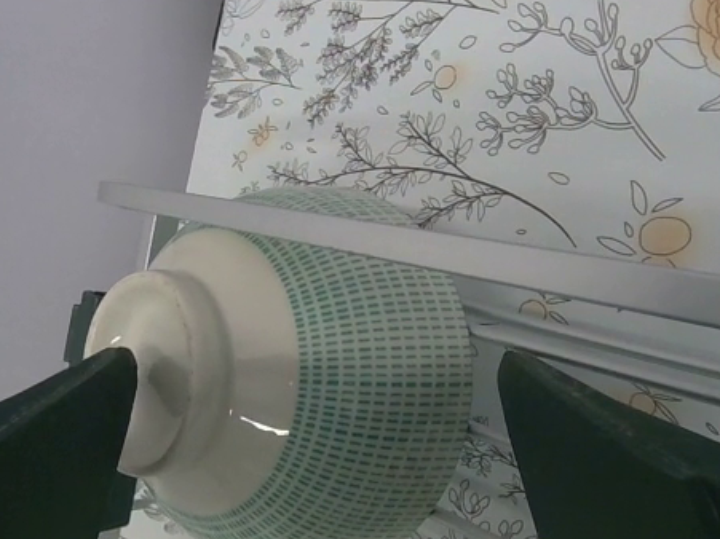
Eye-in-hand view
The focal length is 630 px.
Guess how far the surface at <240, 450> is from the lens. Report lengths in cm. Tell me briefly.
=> Somewhere near 14 centimetres.
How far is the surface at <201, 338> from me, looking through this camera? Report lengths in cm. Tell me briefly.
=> 13 centimetres or so.
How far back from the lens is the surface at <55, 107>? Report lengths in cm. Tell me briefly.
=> It's roughly 30 centimetres from the lens.
